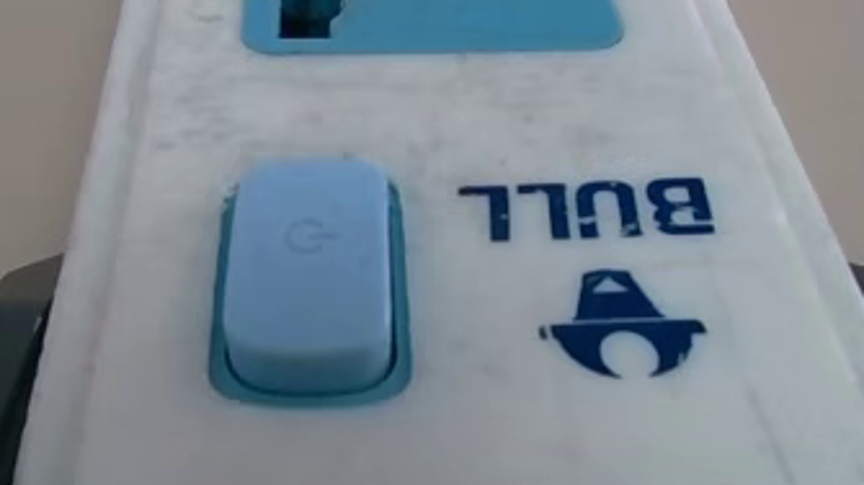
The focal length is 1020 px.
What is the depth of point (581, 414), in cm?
6.1
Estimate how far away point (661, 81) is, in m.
0.078
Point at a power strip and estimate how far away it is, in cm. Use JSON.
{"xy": [468, 385], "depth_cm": 6.3}
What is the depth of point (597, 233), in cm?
6.9
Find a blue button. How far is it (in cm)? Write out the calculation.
Position in the image: (308, 259)
Endpoints: (306, 161), (306, 393)
Size in pixels = 393 − 161 = 232 px
True size ≈ 1.6 cm
Distance from the camera = focal length × true size ÷ size in pixels = 1020 × 1.6 ÷ 232 = 7.0 cm
